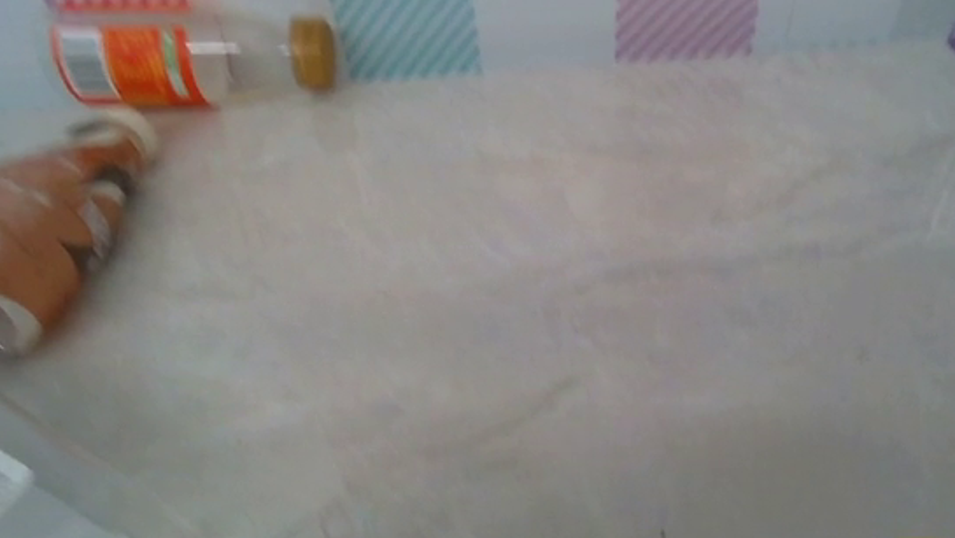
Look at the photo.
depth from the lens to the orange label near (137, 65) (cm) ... 38.8
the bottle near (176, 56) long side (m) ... 0.156
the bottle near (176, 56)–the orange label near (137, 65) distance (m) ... 0.024
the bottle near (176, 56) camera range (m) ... 0.386
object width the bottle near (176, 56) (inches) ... 2.0
